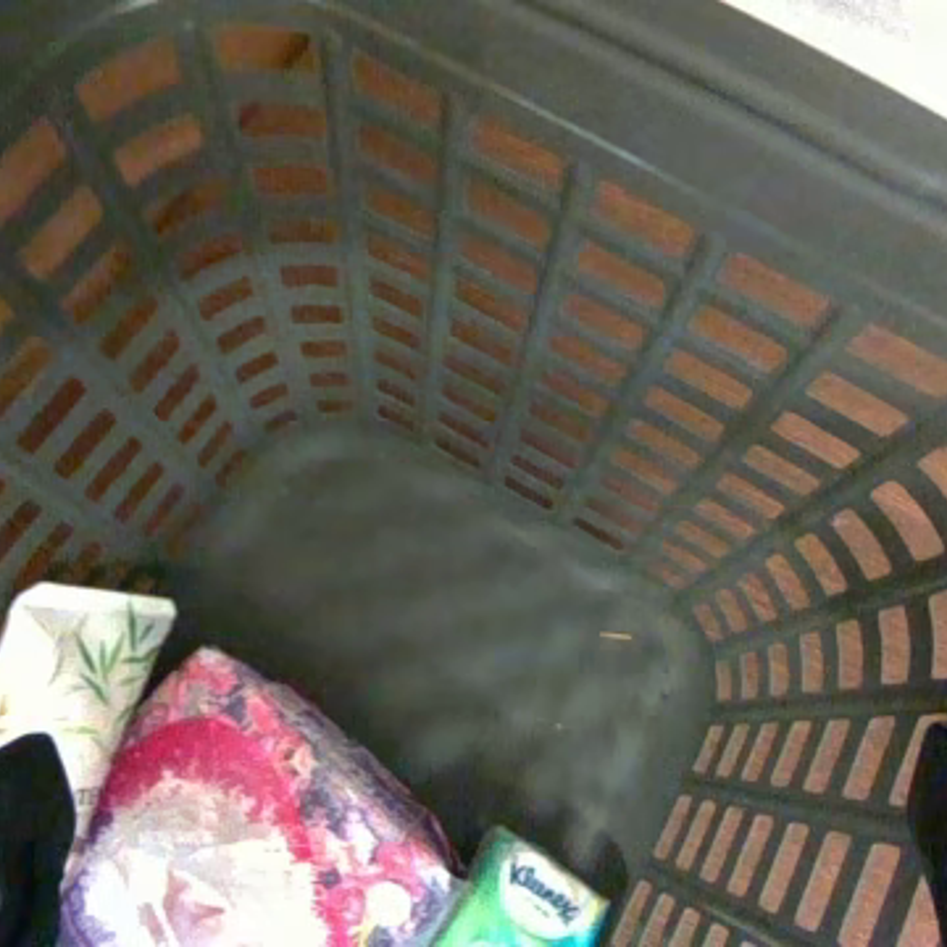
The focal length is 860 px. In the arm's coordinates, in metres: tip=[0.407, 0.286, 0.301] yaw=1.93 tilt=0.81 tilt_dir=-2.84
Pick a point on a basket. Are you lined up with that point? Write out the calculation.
Basket: at (690, 435)
Where the gripper would land if lowered vertically: (454, 786)
Gap right in the image: about 0.070 m
Gap up in the image: about 0.104 m
Image right, in the arm's axes = (cos(yaw), sin(yaw)) = (cos(1.93), sin(1.93)) = (-0.352, 0.936)
Image up, in the arm's axes = (-sin(yaw), cos(yaw)) = (-0.936, -0.352)
Move = gap right * image right + gap up * image up = 0.070 * (-0.352, 0.936) + 0.104 * (-0.936, -0.352) = (-0.122, 0.029) m
Goal = tip + move = (0.407, 0.286) + (-0.122, 0.029) = (0.285, 0.315) m
Length of the move = sqrt((-0.122)^2 + 0.029^2) = 0.125 m
Lined up (within 0.02 m)? 0.125 >= 0.02, so no
